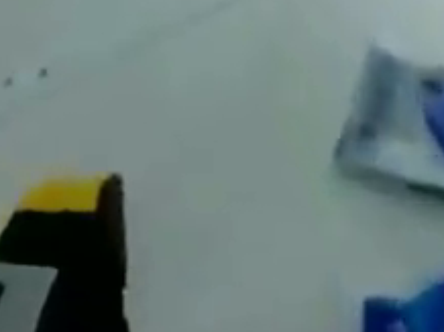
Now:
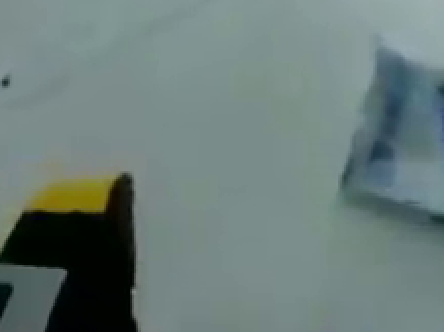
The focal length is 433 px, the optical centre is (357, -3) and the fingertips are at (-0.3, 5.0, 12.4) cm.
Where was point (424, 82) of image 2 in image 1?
[409, 76]
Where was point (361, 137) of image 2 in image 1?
[351, 120]
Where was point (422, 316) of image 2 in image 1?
[398, 271]
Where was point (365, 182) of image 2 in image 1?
[354, 155]
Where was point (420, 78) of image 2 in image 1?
[406, 73]
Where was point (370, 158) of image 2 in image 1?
[358, 137]
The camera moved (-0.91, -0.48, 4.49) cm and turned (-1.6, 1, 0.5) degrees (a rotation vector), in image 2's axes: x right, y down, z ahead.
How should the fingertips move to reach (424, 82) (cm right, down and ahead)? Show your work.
In image 1: (409, 76)
Lens distortion: small
Corrected for the turn = (409, 76) rotated by (1.6, -1, -0.5) degrees = (402, 63)
Shift in x = 402 − 424 = -22 px
Pixels from centre = 402 − 357 = 45 px
Depth = (focal length × move right − pixels from centre × move ahead) / shift = (433 × (-0.91) − 45 × 4.49) / (-22) = (-394.03 − 202.05) / (-22) = -596.08 / (-22) = 27.1 cm
Right of the camera ≈ 4.3 cm
Down from the camera ≈ 5.5 cm
From the fingertips = (right, down, depth) − fingertips = (4.3, 5.5, 27.1) − (-0.3, 5.0, 12.4) = (4.6, 0.5, 14.7) cm
Between the fingers? no
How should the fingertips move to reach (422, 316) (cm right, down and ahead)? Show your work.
In image 1: (398, 271)
Lens distortion: too large to triangulate
Depth by eye ≈ 14.8 cm
Right of the camera ≈ 2.8 cm
Down from the camera ≈ 13.8 cm
From the fingertips = (right, down, depth) − fingertips = (2.8, 13.8, 14.8) − (-0.3, 5.0, 12.4) = (3.1, 8.8, 2.4) cm
Between the fingers? no
